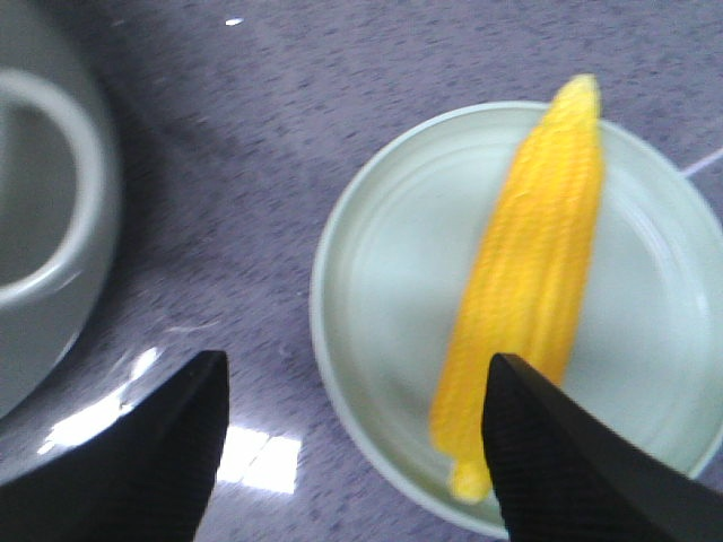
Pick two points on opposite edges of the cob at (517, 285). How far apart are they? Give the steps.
True size ~ 4.8 cm
Opposite edges: (470, 272), (582, 304)
Size in pixels = sqrt((582 - 470)**2 + (304 - 272)**2) = 116 px
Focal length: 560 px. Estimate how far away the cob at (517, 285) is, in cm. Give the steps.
Distance from the camera = focal length * true size / size in pixels = 560 * 4.8 / 116 = 23.2 cm
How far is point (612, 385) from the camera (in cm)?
27.0
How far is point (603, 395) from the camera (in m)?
0.27
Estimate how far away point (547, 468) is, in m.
0.09
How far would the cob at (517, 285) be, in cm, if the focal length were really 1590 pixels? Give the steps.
Distance from the camera = focal length * true size / size in pixels = 1590 * 4.8 / 116 = 65.8 cm
